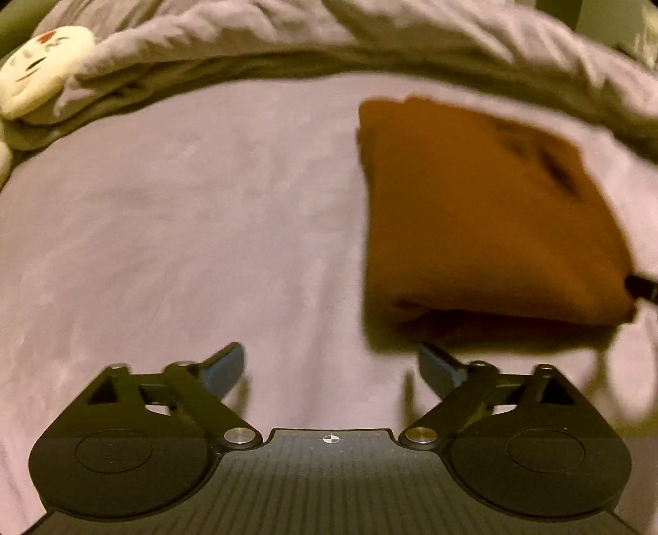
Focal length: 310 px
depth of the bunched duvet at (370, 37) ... 370 millimeters.
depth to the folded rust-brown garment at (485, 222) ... 158 millimeters.
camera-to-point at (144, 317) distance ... 196 millimeters.
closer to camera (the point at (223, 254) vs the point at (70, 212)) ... The point at (223, 254).
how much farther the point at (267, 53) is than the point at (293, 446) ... 337 millimeters.
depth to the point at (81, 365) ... 171 millimeters.
